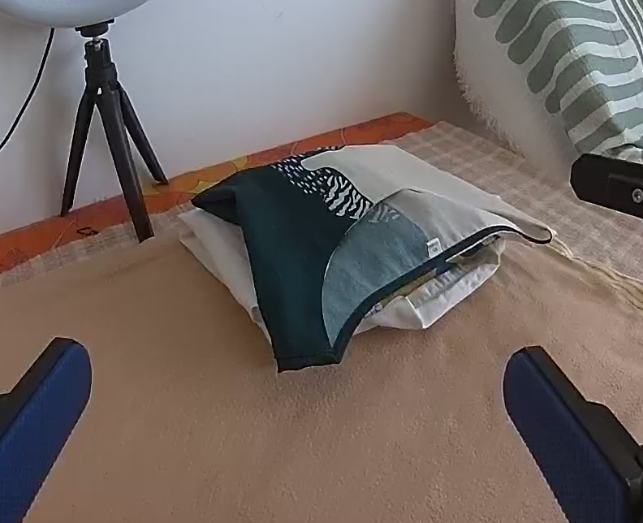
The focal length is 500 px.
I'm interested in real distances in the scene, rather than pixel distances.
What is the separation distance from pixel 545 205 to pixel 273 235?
35.5cm

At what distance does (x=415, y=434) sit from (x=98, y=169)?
43.5 centimetres

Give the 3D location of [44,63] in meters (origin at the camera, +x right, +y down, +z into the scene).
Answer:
(-0.277, -0.191, 0.414)

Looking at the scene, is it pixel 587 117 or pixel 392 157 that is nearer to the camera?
pixel 392 157

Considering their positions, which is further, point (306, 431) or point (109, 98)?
point (109, 98)

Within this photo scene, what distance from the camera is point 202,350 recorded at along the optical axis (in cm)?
36.2

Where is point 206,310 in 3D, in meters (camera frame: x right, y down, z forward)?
(-0.092, 0.041, 0.395)

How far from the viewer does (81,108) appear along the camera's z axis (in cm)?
43.9

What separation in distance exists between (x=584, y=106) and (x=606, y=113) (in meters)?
0.033

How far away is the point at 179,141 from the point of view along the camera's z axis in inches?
22.68

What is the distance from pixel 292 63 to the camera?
0.614 m

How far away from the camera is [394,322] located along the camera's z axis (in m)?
0.366

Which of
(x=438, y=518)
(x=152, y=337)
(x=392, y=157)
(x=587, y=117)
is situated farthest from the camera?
(x=587, y=117)

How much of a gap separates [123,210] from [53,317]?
18.4 cm

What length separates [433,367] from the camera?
35.4 cm

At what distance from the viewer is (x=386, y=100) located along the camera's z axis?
0.752 m

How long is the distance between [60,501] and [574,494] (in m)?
0.291

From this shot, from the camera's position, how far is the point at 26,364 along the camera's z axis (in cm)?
33.4

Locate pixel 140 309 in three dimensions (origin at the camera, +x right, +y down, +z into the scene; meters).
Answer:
(-0.147, 0.042, 0.392)

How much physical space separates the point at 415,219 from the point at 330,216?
2.73 inches

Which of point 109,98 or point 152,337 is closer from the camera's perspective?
point 152,337

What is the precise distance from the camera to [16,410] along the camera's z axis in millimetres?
79

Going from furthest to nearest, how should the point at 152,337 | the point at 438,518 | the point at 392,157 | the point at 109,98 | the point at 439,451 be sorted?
1. the point at 392,157
2. the point at 109,98
3. the point at 152,337
4. the point at 439,451
5. the point at 438,518
